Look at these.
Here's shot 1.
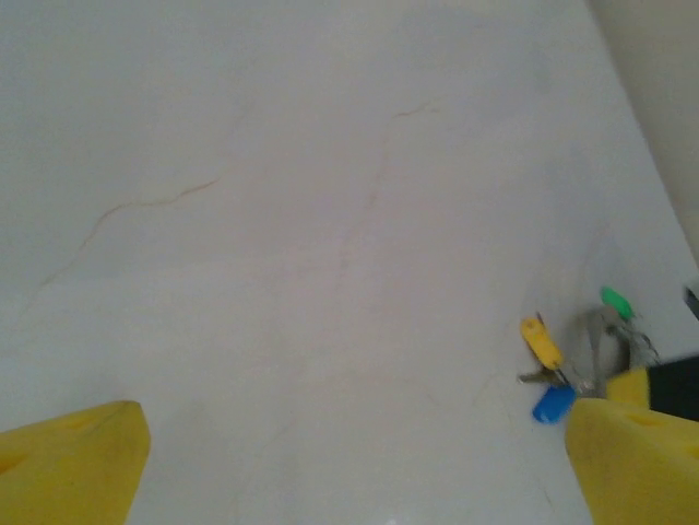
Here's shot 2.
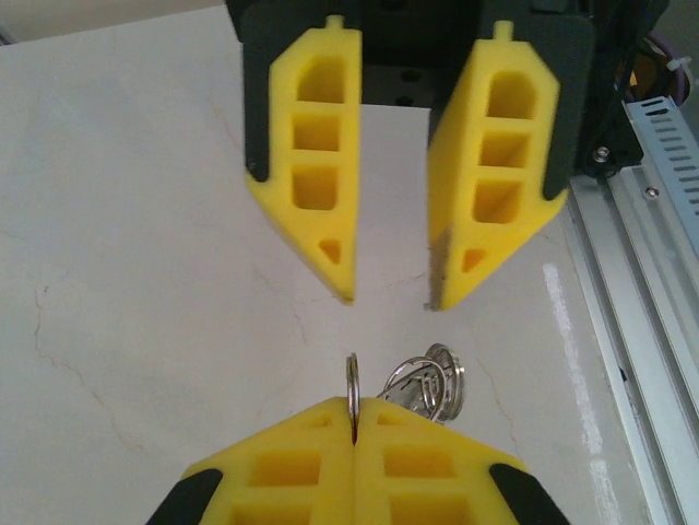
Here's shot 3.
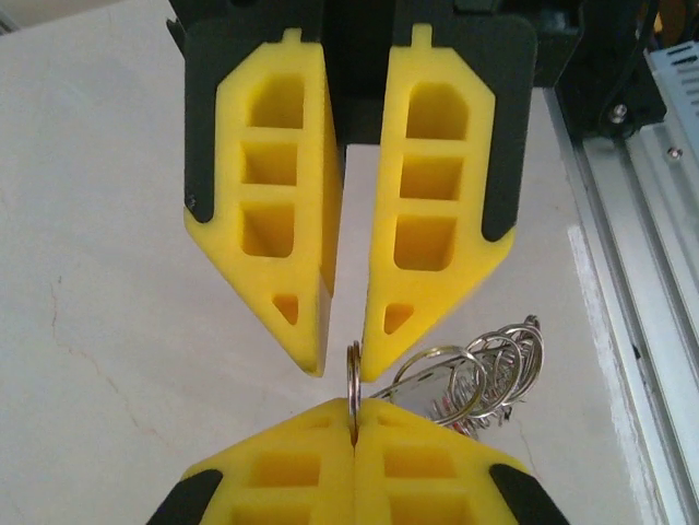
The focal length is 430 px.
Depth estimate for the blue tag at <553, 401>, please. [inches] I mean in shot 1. About 14.6 inches
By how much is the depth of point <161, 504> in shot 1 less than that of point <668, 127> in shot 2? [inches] 6.2 inches
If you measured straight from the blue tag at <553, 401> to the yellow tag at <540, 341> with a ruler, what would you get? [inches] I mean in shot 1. About 2.1 inches
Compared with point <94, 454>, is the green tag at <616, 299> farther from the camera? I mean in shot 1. Yes
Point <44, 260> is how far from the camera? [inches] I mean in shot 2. About 16.8 inches
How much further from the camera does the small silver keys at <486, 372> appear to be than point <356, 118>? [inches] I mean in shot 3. About 6.1 inches
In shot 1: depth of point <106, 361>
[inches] About 9.0 inches
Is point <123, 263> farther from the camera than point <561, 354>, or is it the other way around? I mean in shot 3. Point <123, 263>
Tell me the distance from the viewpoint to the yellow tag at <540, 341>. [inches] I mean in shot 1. About 15.0 inches
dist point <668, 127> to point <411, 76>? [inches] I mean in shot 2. About 14.3 inches
